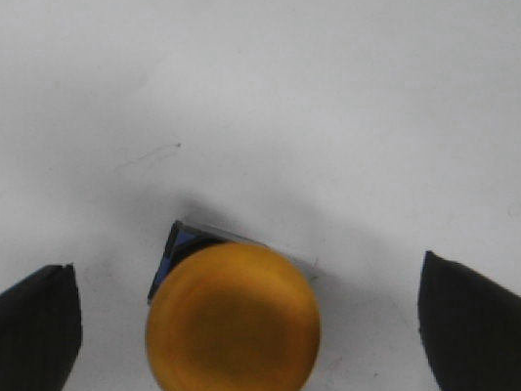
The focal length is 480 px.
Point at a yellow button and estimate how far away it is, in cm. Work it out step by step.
Location: (234, 325)
Opposite edges: (147, 333), (319, 333)
Size in pixels = 319 − 147 = 172 px
Actual size ≈ 3.8 cm
Distance = focal length × actual size / size in pixels = 480 × 3.8 / 172 = 10.6 cm
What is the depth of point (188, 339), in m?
0.102
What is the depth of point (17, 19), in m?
0.167
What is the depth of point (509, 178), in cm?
19.5
